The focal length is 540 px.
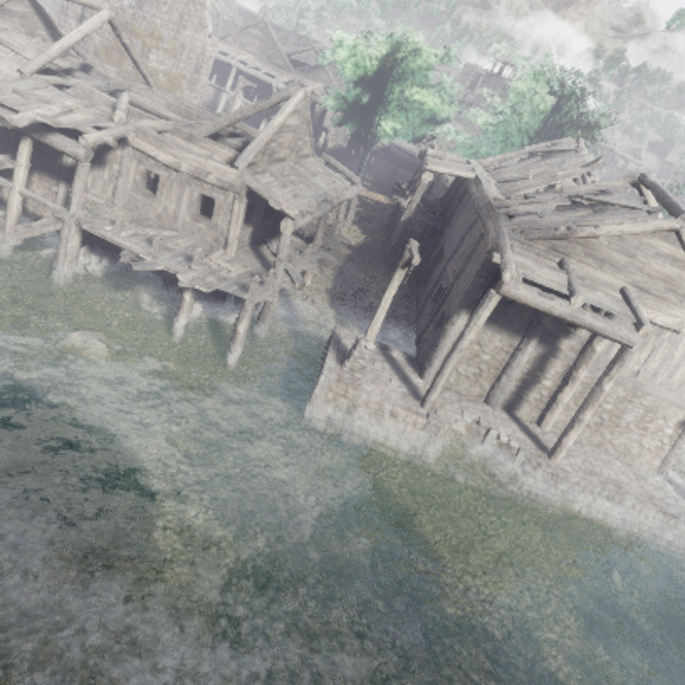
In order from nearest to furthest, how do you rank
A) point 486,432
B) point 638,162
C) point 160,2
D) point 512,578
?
1. point 512,578
2. point 486,432
3. point 160,2
4. point 638,162

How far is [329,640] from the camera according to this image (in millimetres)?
11255

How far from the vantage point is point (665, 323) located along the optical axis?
58.9ft

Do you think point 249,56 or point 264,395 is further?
point 249,56

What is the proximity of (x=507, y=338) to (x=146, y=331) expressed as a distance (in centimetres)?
1250

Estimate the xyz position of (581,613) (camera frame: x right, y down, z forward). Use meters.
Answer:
(6.16, 6.91, 14.27)

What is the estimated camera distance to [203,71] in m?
36.8

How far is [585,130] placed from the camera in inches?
1245

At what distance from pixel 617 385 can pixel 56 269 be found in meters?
20.5

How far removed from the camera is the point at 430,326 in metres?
20.8

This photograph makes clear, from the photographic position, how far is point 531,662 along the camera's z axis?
1251 cm

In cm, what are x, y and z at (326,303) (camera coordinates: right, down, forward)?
(-71, -186, 2412)

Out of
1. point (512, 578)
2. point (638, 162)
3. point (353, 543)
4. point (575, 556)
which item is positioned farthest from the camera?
point (638, 162)

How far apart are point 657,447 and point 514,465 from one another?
6.38m

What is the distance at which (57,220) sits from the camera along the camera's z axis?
734 inches

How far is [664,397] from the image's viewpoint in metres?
19.2

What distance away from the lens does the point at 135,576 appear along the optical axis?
1092 cm

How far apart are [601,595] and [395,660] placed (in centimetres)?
721

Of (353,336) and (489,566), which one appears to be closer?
(489,566)

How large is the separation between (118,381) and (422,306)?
42.7 ft

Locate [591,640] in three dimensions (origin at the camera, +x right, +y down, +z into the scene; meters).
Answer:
(6.17, 7.31, 13.75)

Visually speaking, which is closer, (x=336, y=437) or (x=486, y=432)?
(x=336, y=437)

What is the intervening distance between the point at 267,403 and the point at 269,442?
5.97 ft
